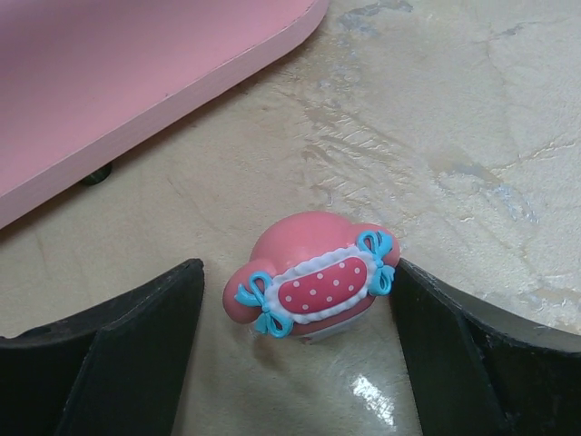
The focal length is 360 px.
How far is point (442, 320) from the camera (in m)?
0.09
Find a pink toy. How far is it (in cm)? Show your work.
Pixel: (318, 270)
Edges: (250, 260), (380, 296)
Span in the image = sqrt((380 - 250)**2 + (296 - 260)**2) = 135 px
True span ~ 4.0 cm
Depth = focal length * true span / span in the image = 360 * 4.0 / 135 = 10.7 cm
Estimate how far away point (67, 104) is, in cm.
18.1
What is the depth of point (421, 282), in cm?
11.3
